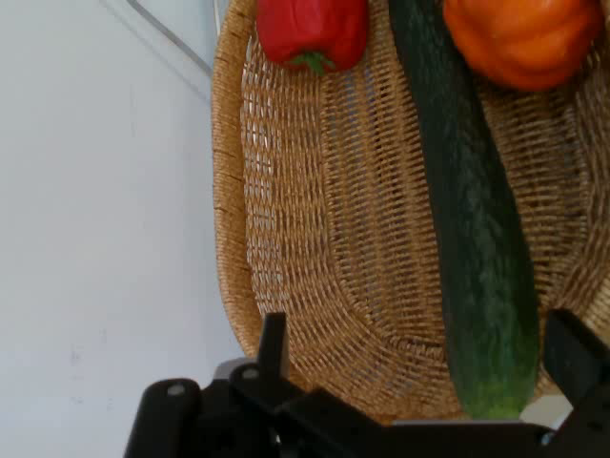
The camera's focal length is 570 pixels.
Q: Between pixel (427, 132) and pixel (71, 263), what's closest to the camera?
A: Pixel (427, 132)
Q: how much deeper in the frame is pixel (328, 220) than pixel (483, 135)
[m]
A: 0.125 m
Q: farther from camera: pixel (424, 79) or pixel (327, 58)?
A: Pixel (327, 58)
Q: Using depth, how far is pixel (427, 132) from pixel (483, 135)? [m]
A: 0.032 m
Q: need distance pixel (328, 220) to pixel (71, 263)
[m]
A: 0.200 m
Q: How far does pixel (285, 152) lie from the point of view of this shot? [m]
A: 0.439 m
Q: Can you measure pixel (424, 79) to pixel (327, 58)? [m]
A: 0.103 m
